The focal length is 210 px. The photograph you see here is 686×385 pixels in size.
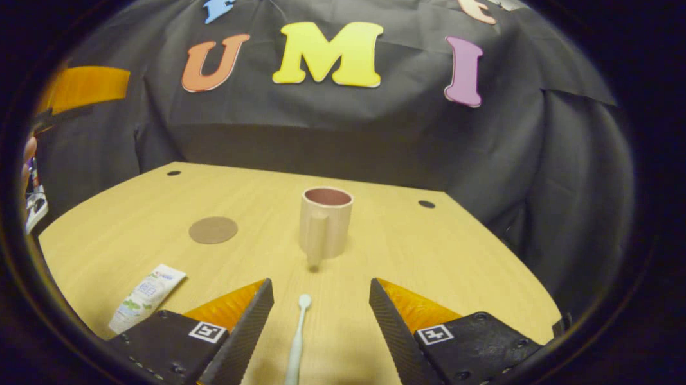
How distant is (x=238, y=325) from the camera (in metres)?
0.070

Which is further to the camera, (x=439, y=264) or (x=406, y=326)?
(x=439, y=264)

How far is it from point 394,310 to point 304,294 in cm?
15.4

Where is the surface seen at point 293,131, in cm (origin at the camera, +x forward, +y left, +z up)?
(65.0, 16.3, 23.3)

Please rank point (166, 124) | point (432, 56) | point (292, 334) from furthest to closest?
1. point (166, 124)
2. point (432, 56)
3. point (292, 334)

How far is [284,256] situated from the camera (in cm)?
28.5

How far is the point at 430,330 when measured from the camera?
0.066 m

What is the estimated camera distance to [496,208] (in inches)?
27.64

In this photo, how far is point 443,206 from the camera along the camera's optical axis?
0.576 m

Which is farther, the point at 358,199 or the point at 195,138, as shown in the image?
the point at 195,138

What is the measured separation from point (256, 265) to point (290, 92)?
610 mm

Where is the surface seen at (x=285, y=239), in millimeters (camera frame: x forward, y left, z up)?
(330, 95, -90)

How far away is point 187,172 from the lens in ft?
1.917

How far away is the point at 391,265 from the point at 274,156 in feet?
1.860

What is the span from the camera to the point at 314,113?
63.0cm

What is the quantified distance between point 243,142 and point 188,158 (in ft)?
0.956

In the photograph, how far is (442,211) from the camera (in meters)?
0.542

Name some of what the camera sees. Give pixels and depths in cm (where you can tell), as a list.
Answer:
- cup (325, 222): 25.8 cm
- toothbrush (295, 355)
